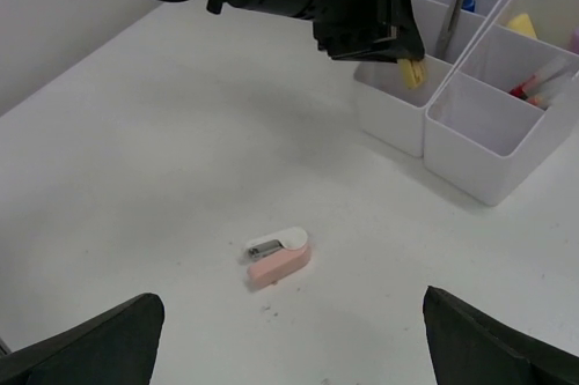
fingertips to the pink eraser @ 271,268, forward component along the tool axis only?
A. 5 cm
B. 33 cm
C. 17 cm
D. 9 cm
Answer:
C
Guess how far the yellow eraser @ 520,24 is from the lens.
A. 21 cm
B. 42 cm
Answer:
B
Is the pink eraser @ 271,268 leftward or rightward of the gripper?
A. left
B. right
Answer:
A
The gripper needs to line up with the yellow eraser @ 520,24; what side-to-side move does that take?
A. left 20 cm
B. right 20 cm
Answer:
B
